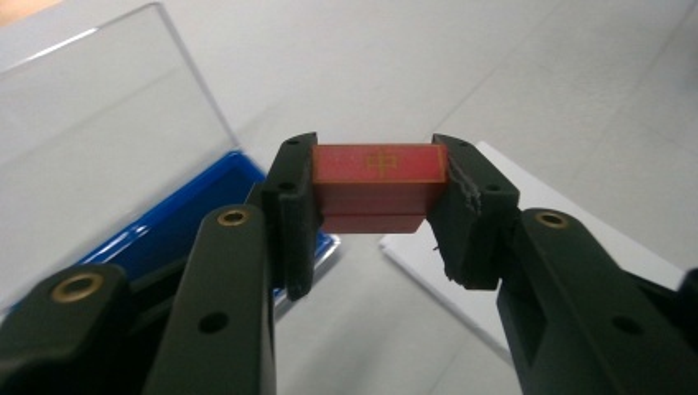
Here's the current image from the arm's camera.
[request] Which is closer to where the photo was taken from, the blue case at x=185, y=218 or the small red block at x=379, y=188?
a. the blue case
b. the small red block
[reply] b
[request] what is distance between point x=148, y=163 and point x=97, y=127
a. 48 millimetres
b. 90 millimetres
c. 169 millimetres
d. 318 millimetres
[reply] a
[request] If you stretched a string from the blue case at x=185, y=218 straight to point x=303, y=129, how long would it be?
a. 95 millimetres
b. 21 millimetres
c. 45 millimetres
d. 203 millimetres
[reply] a
